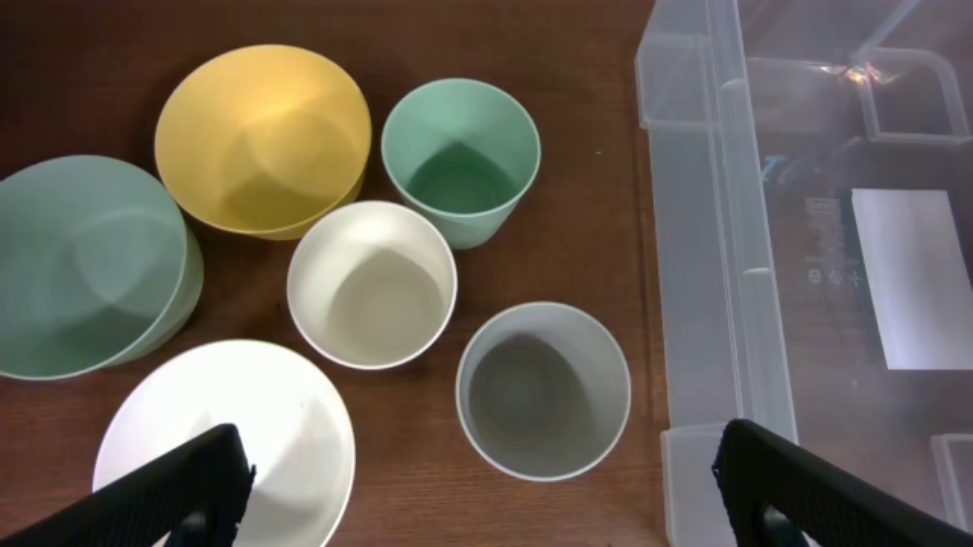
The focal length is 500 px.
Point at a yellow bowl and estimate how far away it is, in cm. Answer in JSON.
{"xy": [265, 123], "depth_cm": 32.8}
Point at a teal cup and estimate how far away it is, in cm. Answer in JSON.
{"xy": [99, 249], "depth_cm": 29.8}
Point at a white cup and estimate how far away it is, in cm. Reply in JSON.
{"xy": [373, 266], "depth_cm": 29.2}
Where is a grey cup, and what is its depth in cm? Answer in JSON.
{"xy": [541, 379], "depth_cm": 29.2}
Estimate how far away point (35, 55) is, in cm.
33.5
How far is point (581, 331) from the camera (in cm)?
24.1
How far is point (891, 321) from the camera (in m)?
0.320
